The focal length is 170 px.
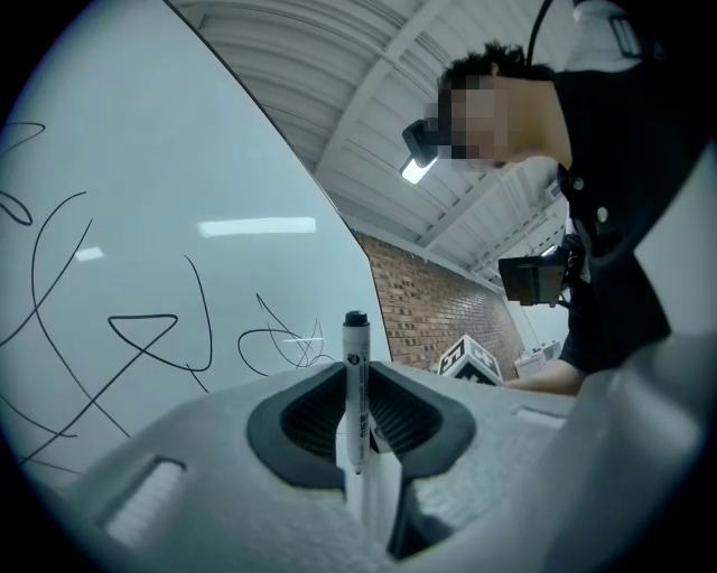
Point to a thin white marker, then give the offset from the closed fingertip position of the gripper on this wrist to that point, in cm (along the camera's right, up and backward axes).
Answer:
(355, 375), offset (-1.0, -0.2, 1.4)

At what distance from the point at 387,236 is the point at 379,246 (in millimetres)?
332

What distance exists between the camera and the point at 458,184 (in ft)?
6.077

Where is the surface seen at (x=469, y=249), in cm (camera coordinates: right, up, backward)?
(217.3, 71.7, -294.2)

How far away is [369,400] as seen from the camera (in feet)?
0.321

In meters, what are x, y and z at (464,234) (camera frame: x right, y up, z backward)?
(1.811, 0.881, -2.581)

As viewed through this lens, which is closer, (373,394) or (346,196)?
(373,394)

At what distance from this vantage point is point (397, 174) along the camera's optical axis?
170.6 centimetres

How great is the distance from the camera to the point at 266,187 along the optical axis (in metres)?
0.220

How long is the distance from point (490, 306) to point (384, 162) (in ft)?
11.392

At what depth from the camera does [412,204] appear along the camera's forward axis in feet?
6.893

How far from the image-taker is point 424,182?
1.823 metres

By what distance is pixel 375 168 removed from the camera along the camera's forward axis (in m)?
1.628

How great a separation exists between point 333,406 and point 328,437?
20 mm

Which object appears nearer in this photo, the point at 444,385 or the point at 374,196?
the point at 444,385

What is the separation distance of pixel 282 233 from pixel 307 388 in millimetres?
222

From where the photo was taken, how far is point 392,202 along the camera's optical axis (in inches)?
80.93

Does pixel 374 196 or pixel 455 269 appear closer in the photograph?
pixel 374 196
